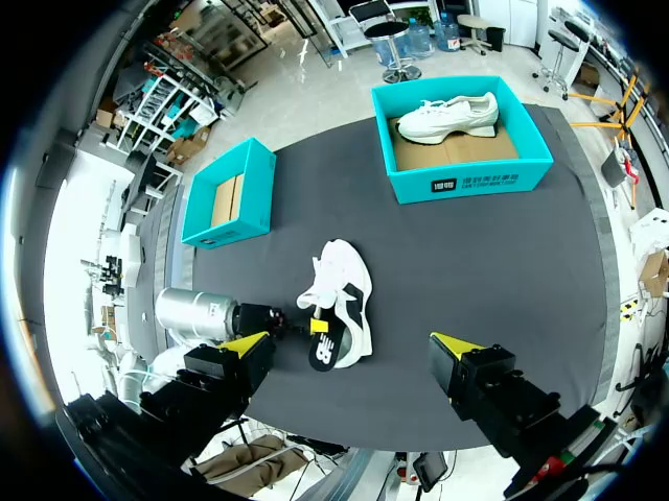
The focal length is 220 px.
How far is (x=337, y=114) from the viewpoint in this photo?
167.5 cm

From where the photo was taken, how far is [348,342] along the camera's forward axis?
0.450 m

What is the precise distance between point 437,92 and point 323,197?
0.451 metres

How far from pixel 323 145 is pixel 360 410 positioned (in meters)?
0.783

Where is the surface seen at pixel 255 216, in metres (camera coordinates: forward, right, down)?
(0.593, -0.278, -0.118)

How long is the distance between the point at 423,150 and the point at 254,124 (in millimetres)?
2491

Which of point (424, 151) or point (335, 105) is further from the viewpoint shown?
point (335, 105)

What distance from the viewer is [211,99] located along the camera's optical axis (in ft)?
6.923

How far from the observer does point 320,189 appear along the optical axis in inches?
24.04

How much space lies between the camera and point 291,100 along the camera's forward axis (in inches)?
77.80

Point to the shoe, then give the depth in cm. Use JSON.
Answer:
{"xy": [341, 273], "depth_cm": 47.8}

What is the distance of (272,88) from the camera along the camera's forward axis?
2.224 m

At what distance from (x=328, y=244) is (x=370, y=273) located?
121mm

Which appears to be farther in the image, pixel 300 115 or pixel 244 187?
pixel 300 115

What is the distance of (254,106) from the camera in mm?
2251

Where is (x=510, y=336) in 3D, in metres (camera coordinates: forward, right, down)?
(0.376, 0.360, 0.180)

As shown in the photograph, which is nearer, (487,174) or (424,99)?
(487,174)

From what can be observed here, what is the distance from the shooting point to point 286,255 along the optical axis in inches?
24.21
